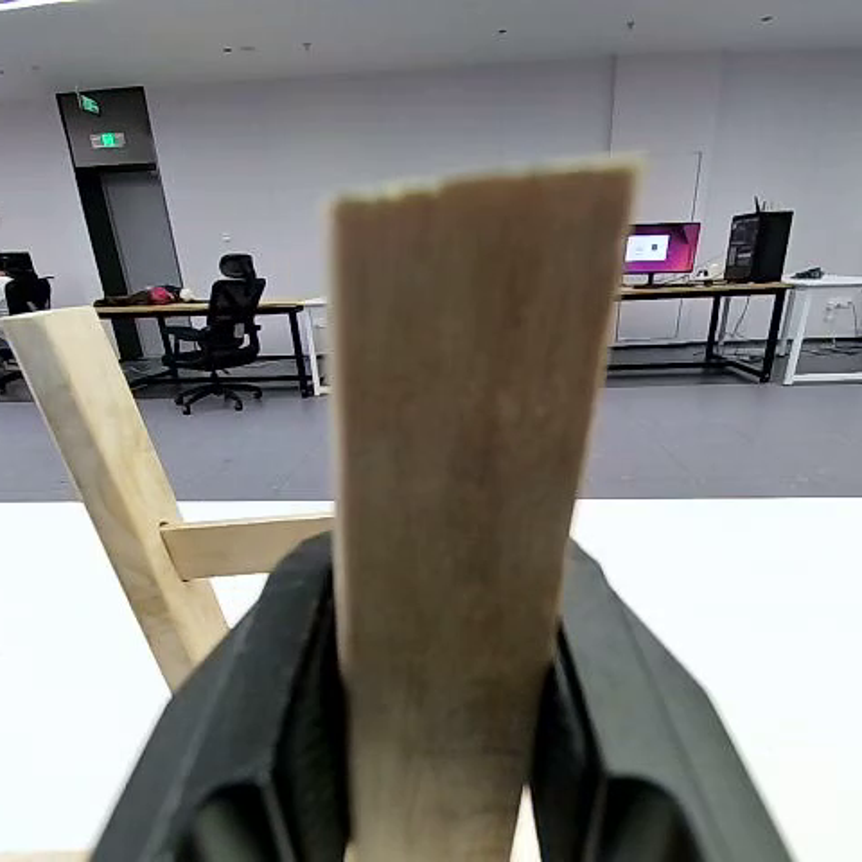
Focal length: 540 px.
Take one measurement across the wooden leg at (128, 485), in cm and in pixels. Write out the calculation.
True size ≈ 2.7 cm
Edge pixels: (86, 505), (162, 469)
Size in pixels = √((162 - 86)² + (505 - 469)²) = 84 px
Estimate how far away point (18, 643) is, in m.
0.351
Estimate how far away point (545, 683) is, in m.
0.063
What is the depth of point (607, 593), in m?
0.071
